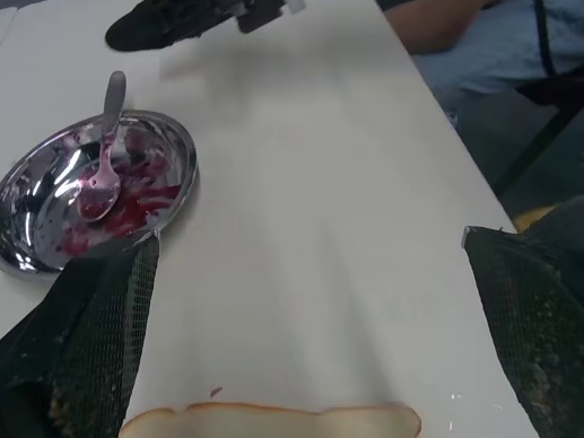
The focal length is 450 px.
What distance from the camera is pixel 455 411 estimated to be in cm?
18.7

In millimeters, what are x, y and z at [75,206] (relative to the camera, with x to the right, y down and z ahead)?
(-145, -9, 294)

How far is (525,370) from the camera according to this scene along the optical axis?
0.08 meters

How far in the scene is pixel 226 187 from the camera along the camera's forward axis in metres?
0.28

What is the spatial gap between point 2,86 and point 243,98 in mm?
259

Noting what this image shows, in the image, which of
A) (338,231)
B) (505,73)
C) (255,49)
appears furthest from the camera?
(505,73)

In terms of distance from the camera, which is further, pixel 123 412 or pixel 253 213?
pixel 253 213

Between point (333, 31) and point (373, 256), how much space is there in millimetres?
231

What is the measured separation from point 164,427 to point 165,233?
0.12m

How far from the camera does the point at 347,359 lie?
0.679 ft

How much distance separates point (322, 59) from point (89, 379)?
333 mm

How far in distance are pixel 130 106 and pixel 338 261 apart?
8.82 inches

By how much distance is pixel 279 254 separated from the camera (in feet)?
0.81

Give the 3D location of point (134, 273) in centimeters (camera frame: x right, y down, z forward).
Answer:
(-3.0, 1.0, 8.4)

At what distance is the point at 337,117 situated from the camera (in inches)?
12.22

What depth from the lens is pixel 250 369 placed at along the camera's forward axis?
0.21m

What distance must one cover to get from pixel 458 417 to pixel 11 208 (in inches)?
10.97

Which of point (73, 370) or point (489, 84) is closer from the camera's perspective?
point (73, 370)

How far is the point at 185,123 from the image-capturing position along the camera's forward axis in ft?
1.08

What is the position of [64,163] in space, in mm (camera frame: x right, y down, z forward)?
(-159, -39, 305)

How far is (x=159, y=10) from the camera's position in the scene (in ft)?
0.91

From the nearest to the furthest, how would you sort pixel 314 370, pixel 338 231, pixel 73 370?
pixel 73 370
pixel 314 370
pixel 338 231

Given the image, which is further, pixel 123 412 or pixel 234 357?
pixel 234 357
